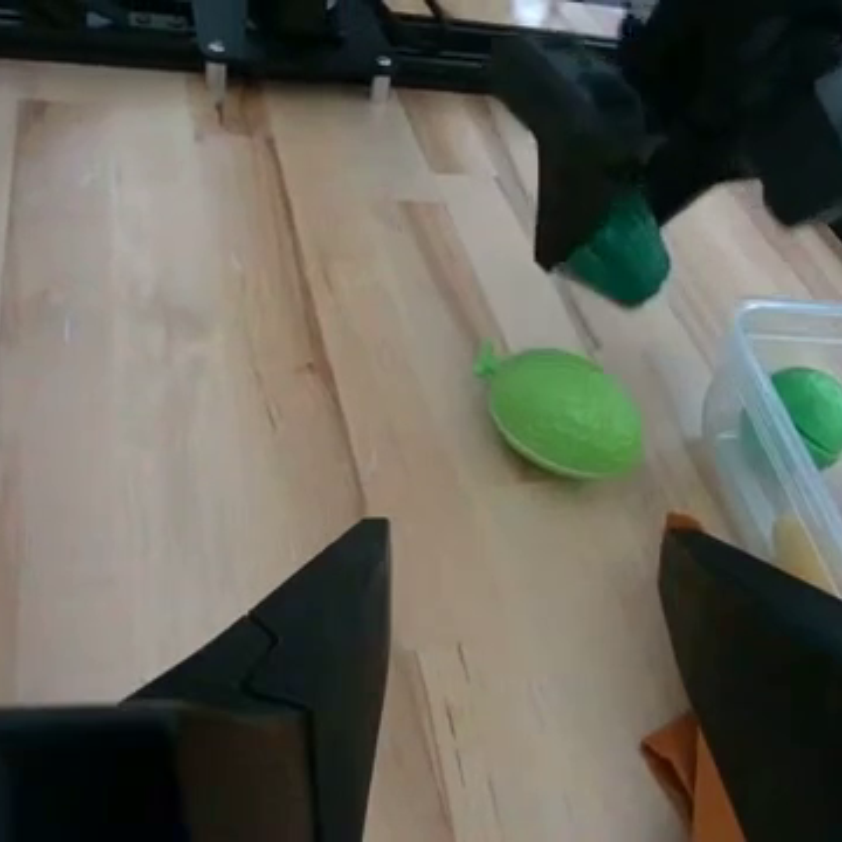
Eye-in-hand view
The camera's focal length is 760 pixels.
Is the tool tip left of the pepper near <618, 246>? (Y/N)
Y
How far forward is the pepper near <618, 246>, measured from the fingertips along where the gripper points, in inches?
9.6 in
